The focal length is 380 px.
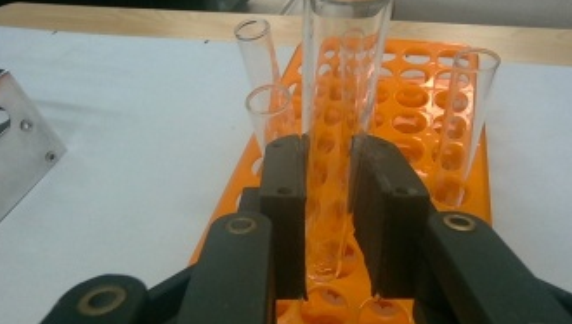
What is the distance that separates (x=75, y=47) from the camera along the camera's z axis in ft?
1.376

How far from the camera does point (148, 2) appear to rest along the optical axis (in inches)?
58.11

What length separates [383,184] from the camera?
79 millimetres

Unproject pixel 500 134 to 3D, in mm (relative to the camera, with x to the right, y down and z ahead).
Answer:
(152, -20, 261)

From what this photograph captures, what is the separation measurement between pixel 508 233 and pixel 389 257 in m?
0.168

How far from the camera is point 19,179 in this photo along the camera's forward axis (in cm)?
26.9

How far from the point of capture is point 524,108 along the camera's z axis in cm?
27.6

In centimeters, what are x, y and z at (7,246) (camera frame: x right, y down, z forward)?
(-17.7, 5.4, 24.5)

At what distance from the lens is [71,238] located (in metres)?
0.242

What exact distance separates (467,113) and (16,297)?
0.904 feet

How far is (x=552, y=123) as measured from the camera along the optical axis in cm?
26.1

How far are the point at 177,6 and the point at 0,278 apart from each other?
1.487 m

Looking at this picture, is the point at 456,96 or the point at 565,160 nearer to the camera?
the point at 456,96

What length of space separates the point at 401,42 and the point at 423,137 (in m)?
0.098

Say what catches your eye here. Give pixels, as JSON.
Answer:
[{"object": "clear glass test tube", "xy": [333, 120]}]

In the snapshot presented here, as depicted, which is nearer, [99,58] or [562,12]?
[99,58]

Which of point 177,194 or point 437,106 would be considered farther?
point 177,194

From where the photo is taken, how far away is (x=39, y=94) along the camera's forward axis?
36.3 cm
